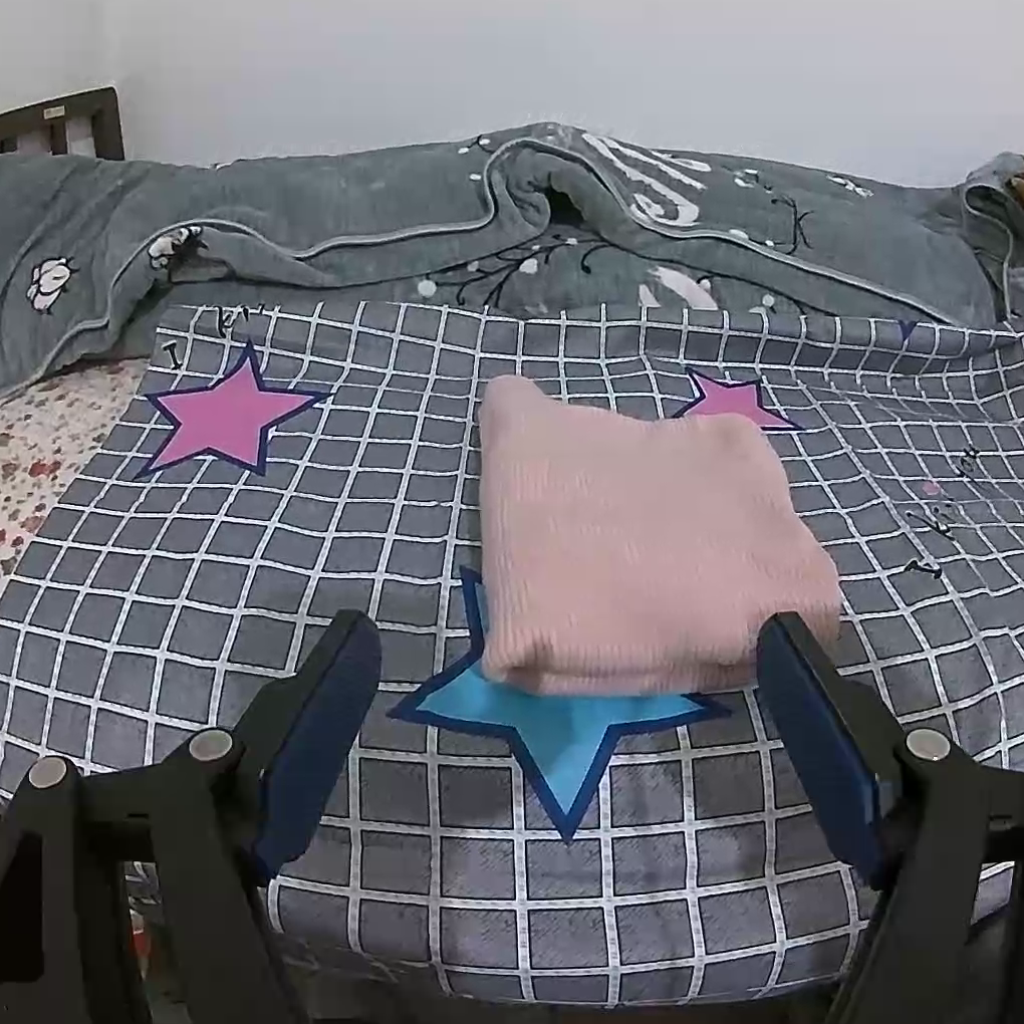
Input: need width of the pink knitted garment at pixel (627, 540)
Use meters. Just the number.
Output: 0.19
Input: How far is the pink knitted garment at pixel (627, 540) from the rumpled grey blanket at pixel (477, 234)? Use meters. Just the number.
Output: 0.43
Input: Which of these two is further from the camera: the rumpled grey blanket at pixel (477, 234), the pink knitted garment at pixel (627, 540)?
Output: rumpled grey blanket
